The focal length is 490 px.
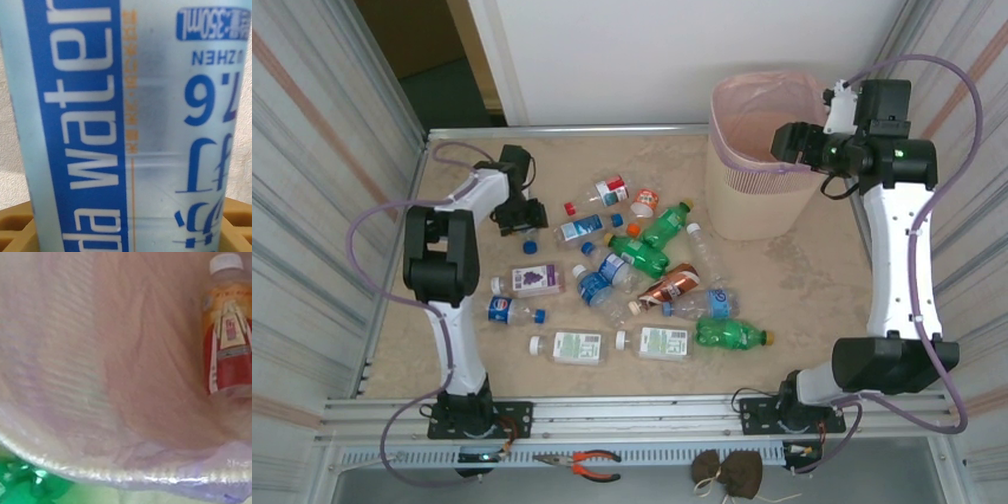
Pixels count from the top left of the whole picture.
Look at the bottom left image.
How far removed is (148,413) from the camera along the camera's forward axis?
0.31 metres

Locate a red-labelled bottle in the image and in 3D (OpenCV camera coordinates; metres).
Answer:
[237,338], at (0.090, -0.031, 0.382)

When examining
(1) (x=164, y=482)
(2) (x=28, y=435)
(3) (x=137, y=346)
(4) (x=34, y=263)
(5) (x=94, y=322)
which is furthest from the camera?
(3) (x=137, y=346)

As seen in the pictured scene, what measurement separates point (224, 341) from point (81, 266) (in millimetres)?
155

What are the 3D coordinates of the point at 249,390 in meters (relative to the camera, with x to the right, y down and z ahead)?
(0.096, 0.009, 0.378)

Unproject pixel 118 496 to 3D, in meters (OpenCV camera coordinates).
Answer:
(-0.006, 0.108, 0.469)

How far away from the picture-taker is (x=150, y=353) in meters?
0.35

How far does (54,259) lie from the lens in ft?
0.83

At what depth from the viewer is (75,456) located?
15.5 centimetres

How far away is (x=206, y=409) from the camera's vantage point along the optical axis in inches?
16.04

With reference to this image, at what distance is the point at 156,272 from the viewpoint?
373 mm

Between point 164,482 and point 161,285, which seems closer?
point 164,482

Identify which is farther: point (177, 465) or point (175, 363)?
point (175, 363)

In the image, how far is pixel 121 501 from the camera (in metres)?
0.47

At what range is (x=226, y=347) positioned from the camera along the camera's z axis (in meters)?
0.38

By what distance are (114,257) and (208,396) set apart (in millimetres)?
145

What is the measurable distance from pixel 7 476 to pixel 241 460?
37.0 centimetres

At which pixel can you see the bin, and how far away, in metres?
(19,262), 0.228 metres

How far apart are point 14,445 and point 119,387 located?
5.13 inches
